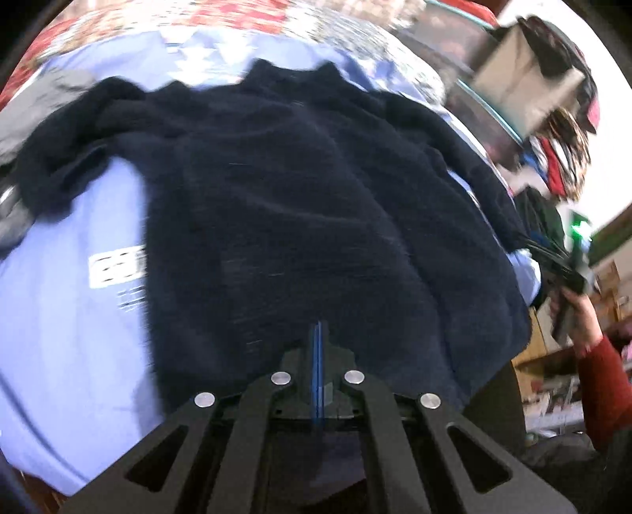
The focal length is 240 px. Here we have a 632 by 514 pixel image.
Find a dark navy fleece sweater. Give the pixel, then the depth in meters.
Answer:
[316, 206], 0.225 meters

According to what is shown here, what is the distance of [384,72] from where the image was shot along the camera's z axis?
1.630ft

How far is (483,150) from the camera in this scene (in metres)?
0.644

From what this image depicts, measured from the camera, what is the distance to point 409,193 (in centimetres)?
28.0

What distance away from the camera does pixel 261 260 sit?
187 millimetres

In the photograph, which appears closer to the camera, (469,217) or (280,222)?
(280,222)

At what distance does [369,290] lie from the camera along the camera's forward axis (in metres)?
0.190

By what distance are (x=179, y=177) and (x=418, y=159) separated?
12.75 inches

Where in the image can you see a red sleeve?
(596,356)

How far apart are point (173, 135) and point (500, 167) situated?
102.9cm

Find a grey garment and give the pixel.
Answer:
[28,115]

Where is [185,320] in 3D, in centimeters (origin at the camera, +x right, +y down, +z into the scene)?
(-9.7, 4.0, 16.0)

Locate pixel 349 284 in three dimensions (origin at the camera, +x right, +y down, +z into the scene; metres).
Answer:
(0.027, 0.013, 0.189)

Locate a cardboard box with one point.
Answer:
[525, 87]

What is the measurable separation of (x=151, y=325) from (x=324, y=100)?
401mm

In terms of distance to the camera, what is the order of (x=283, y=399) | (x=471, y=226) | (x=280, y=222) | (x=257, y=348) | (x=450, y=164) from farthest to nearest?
1. (x=450, y=164)
2. (x=471, y=226)
3. (x=280, y=222)
4. (x=257, y=348)
5. (x=283, y=399)

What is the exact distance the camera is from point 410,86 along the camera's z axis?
550 mm

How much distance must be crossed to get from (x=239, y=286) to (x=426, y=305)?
16.4 centimetres

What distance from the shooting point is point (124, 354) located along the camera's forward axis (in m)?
0.146

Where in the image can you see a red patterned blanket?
(236, 15)

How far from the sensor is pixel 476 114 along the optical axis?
65.9cm

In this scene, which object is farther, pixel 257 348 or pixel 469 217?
pixel 469 217

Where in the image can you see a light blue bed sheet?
(71, 316)
